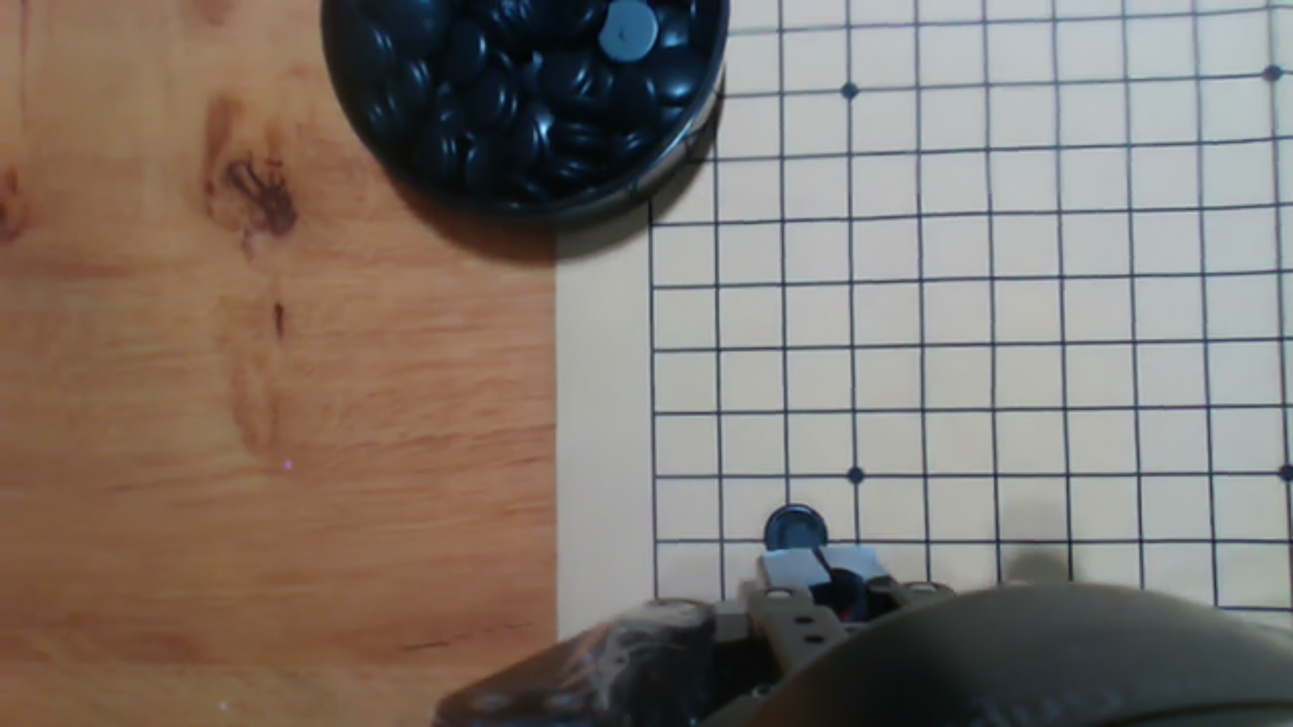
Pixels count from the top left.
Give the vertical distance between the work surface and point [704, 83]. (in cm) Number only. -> 3.9
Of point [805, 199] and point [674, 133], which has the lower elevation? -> point [805, 199]
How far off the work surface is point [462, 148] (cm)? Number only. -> 3.8
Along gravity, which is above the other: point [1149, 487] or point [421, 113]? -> point [421, 113]
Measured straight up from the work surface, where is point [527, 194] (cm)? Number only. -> 4.1
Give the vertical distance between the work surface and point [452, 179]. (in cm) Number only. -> 4.1
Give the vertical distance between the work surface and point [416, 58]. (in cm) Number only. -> 3.7
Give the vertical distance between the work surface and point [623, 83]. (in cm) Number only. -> 3.6
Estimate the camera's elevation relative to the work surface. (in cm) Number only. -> 32.6
